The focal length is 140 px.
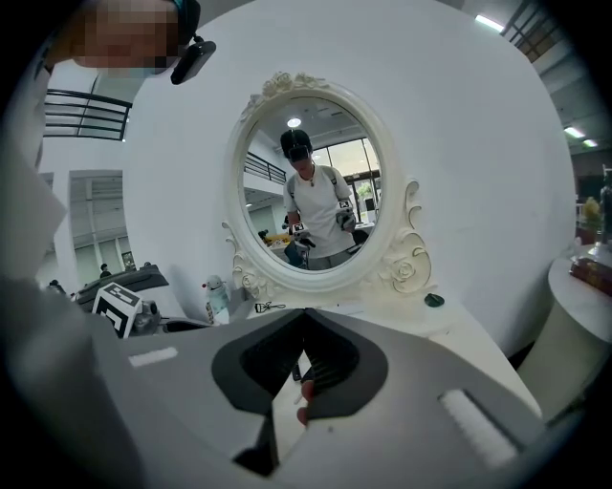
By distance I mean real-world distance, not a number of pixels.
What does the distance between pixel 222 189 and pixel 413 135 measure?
2.019ft

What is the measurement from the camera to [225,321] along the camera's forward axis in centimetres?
41.3

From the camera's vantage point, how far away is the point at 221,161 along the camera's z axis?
446mm

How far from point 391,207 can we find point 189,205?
30.28 inches

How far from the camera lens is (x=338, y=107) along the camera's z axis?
328 mm

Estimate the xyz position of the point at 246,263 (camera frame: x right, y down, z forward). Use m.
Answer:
(-0.212, 0.083, 0.492)

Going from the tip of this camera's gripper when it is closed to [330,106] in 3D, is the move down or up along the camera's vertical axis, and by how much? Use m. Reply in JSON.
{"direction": "up", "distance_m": 0.453}

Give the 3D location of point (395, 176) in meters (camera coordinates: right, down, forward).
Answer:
(0.220, -0.157, 0.307)

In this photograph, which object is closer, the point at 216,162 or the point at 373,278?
the point at 373,278

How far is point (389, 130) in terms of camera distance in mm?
286

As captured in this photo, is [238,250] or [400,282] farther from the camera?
[238,250]

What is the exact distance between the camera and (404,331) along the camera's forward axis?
0.832ft

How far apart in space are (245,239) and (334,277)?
31.3 centimetres

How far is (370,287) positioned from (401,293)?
9.2 cm

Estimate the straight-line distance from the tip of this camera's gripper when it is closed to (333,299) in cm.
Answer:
35.3

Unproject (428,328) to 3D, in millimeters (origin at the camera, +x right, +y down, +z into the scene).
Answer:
(273, 197, 234)

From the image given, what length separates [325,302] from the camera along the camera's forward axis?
0.42 metres

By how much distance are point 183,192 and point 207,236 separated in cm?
27.0

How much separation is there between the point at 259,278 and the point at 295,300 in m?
0.15

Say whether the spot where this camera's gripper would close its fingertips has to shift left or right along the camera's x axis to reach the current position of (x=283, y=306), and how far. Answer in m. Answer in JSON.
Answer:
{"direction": "left", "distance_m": 0.068}

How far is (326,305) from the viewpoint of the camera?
0.40m

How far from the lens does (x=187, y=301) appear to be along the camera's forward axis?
74.0cm

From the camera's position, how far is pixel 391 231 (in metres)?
0.34

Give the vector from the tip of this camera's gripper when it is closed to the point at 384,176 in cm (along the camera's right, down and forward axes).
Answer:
(20.5, -21.3, 21.4)

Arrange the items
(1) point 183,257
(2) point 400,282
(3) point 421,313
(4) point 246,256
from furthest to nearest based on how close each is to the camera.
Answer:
1. (1) point 183,257
2. (4) point 246,256
3. (2) point 400,282
4. (3) point 421,313

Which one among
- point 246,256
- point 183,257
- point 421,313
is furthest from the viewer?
point 183,257

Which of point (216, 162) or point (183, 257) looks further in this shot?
point (183, 257)
